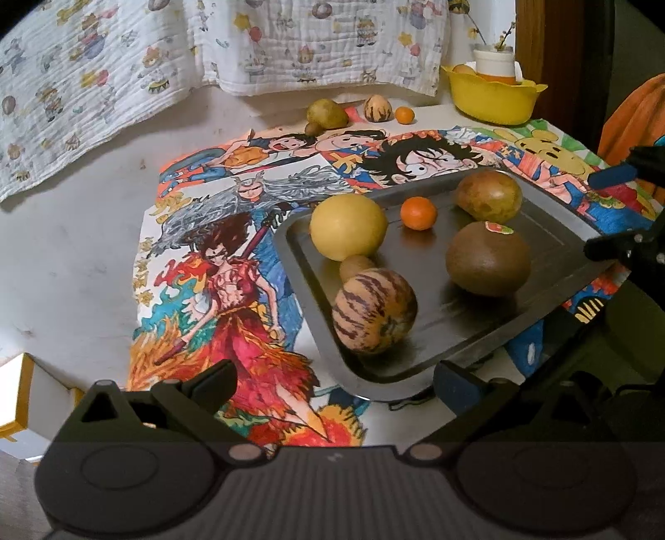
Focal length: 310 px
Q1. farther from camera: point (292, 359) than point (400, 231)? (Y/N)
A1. N

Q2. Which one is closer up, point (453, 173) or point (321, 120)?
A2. point (453, 173)

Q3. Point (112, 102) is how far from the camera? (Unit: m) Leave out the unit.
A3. 0.323

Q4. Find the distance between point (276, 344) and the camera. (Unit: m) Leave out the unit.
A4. 0.210

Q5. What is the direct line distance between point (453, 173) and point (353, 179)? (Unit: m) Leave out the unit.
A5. 0.122

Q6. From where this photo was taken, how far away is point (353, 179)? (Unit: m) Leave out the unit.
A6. 0.351

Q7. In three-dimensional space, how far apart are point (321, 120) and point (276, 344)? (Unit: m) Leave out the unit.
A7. 0.409

